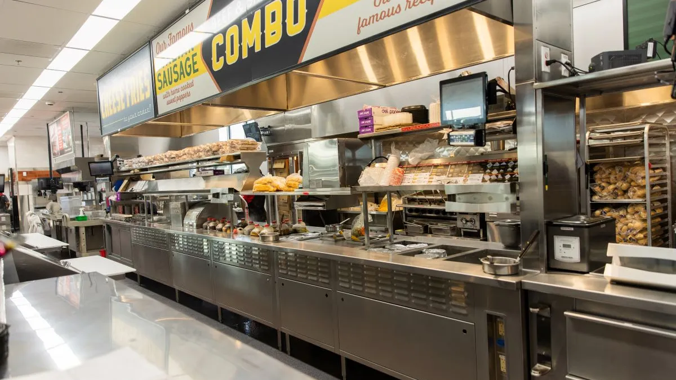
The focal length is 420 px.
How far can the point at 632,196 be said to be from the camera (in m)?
4.29

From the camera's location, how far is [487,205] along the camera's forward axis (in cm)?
254

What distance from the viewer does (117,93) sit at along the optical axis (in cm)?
565

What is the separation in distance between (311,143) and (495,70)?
2.40 m

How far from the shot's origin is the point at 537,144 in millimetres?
2297

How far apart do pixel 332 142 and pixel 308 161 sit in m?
0.32

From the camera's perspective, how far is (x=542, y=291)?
2.11 metres

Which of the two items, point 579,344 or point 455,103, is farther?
point 455,103

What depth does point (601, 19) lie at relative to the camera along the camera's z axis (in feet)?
14.2

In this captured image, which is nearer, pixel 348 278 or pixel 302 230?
pixel 348 278

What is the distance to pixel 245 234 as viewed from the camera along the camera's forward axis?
4477 mm

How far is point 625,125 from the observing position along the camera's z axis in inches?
167

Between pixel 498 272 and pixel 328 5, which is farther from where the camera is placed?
pixel 328 5

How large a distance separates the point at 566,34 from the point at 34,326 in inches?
122

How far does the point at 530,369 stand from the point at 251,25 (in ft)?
10.2

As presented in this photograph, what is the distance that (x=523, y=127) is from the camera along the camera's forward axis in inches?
92.7

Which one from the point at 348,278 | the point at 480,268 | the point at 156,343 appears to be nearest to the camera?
the point at 156,343

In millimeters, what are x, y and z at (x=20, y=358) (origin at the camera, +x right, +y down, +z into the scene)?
(-1036, 550, 1380)

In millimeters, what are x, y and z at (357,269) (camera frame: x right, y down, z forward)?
(140, 576, 3043)

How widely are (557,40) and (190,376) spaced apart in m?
2.55

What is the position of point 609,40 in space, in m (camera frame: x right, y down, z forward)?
(2.76, -1.52, 4.29)

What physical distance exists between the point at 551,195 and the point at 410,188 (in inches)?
34.9

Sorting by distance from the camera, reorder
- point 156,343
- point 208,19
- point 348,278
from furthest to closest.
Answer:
point 208,19, point 348,278, point 156,343
